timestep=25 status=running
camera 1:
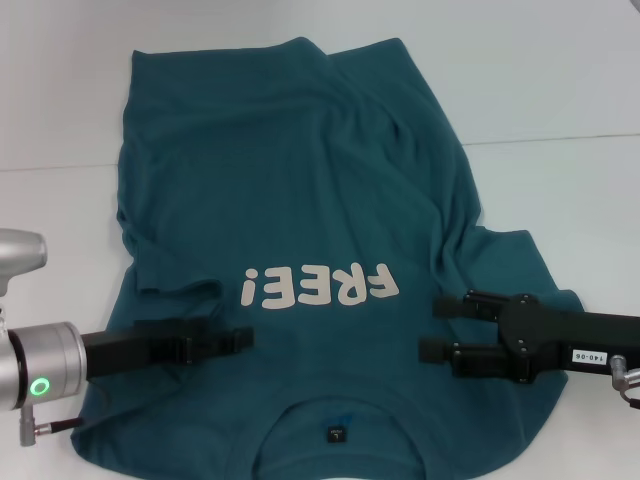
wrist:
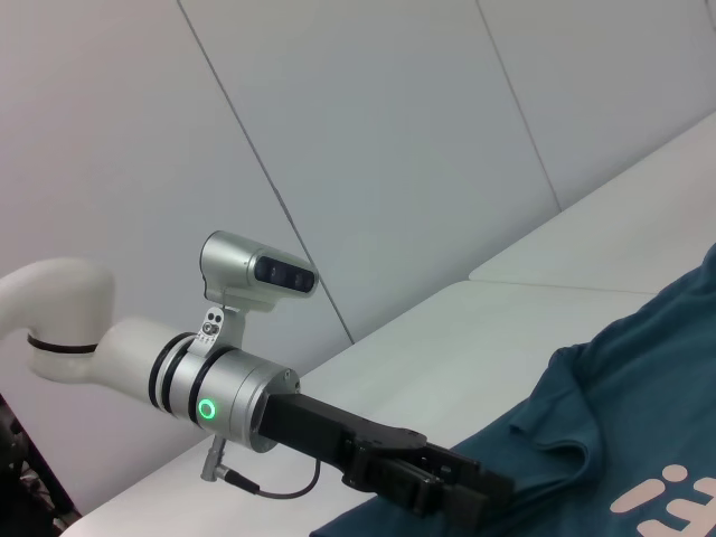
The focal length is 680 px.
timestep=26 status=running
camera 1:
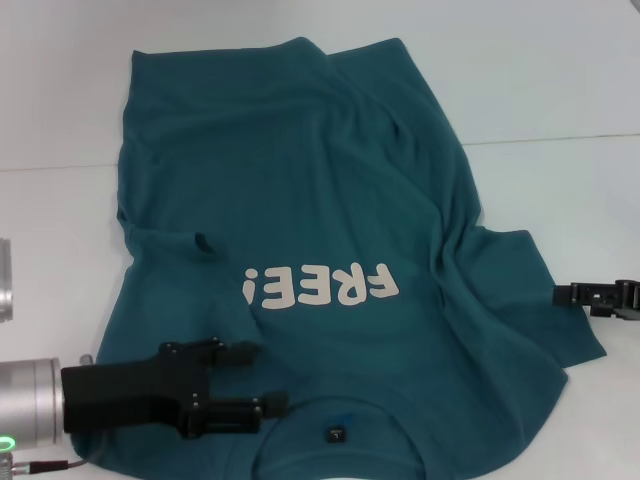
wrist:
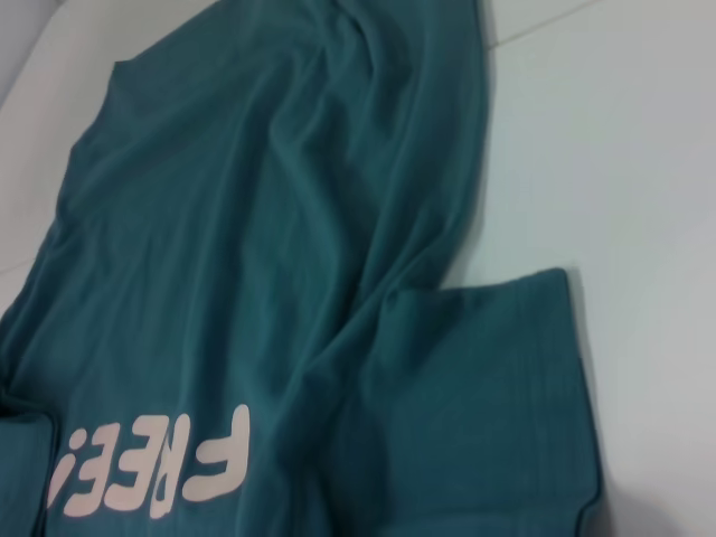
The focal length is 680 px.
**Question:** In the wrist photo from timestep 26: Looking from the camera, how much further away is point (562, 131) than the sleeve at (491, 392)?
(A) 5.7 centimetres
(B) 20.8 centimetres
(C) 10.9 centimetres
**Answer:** (A) 5.7 centimetres

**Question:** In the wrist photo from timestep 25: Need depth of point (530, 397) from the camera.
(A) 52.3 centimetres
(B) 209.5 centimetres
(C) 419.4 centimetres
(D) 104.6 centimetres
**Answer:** (A) 52.3 centimetres

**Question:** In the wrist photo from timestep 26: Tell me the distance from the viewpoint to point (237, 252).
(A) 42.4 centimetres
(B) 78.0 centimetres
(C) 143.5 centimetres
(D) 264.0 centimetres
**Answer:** (A) 42.4 centimetres

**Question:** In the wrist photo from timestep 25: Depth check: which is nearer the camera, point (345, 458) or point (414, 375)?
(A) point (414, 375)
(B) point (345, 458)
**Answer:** (B) point (345, 458)

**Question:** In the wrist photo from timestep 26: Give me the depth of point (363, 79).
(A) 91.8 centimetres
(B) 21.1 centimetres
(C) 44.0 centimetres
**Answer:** (C) 44.0 centimetres

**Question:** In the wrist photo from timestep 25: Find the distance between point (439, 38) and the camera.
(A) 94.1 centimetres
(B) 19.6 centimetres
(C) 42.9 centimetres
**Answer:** (A) 94.1 centimetres

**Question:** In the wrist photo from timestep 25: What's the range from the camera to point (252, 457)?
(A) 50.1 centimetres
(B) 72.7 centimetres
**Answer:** (B) 72.7 centimetres

